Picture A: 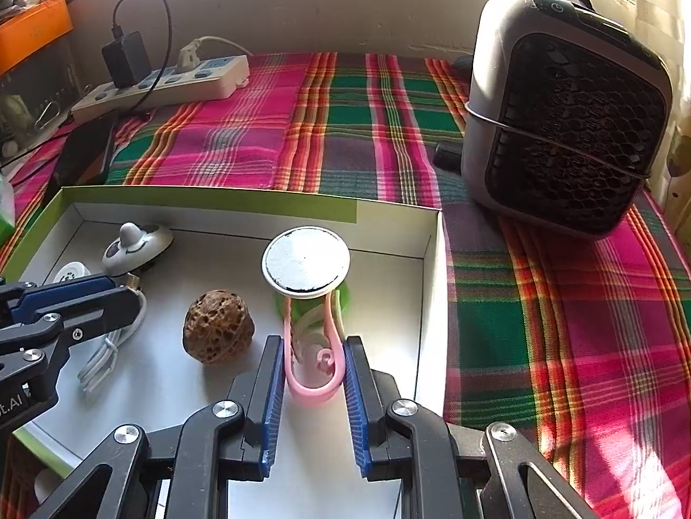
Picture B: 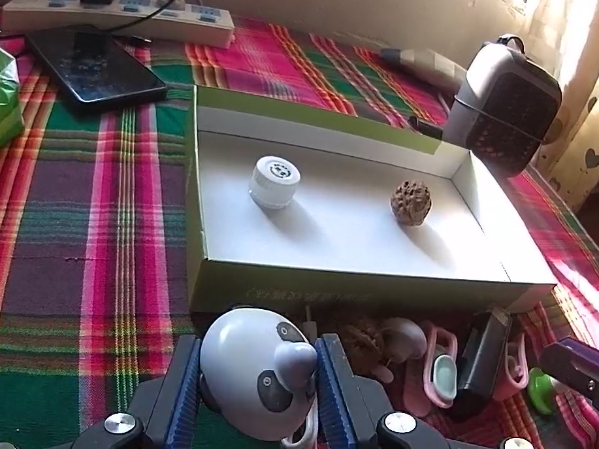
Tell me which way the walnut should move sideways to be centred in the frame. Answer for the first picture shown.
right
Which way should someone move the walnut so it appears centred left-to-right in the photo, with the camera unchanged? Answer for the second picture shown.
left
